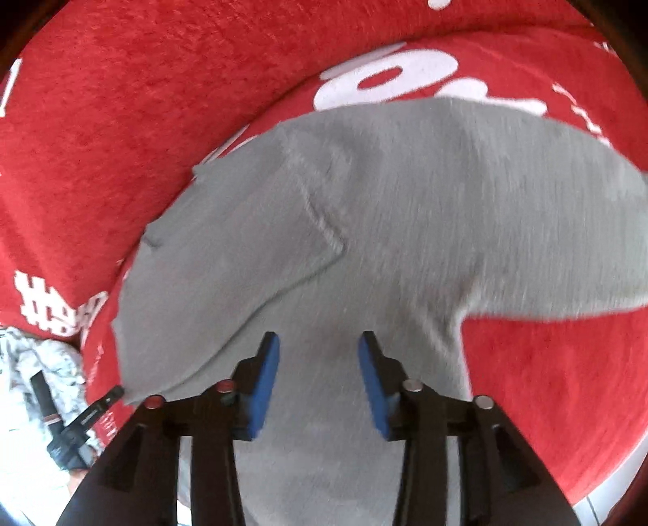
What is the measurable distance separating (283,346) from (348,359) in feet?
0.160

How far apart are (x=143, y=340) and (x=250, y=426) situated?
0.996ft

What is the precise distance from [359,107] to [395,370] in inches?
7.59

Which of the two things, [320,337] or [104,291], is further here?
[104,291]

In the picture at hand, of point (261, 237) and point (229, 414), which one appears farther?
point (261, 237)

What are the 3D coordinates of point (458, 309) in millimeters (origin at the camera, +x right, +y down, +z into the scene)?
(76, 18, 119)

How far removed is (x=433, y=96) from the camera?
0.490ft

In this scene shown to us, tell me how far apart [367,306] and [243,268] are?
0.353 feet

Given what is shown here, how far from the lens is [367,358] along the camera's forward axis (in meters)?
0.102

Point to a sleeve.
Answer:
(547, 226)

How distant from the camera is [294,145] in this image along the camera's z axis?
19.3cm

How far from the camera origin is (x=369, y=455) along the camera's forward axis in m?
0.126

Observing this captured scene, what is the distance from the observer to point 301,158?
0.188 metres

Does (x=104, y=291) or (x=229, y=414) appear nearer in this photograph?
(x=229, y=414)

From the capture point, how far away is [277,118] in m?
0.223

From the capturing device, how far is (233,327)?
0.195 m

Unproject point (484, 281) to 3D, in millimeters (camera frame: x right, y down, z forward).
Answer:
(90, 3, 114)

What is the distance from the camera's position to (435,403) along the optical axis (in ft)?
0.220
